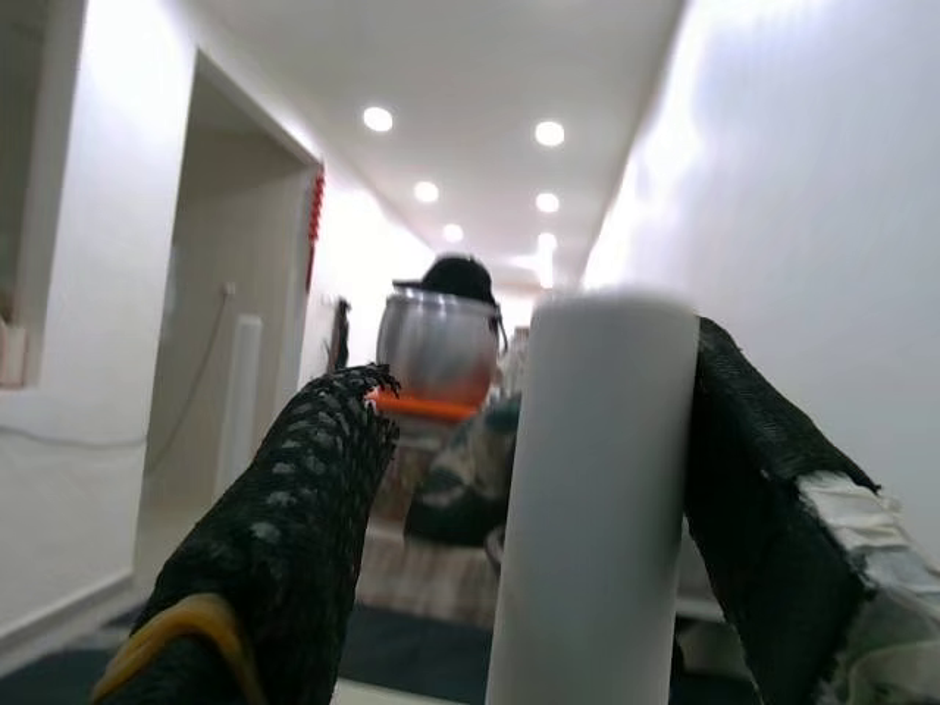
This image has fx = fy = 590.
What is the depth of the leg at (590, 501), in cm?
8.5
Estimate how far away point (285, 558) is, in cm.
5.9
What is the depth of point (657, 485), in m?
0.081
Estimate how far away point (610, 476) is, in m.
0.079
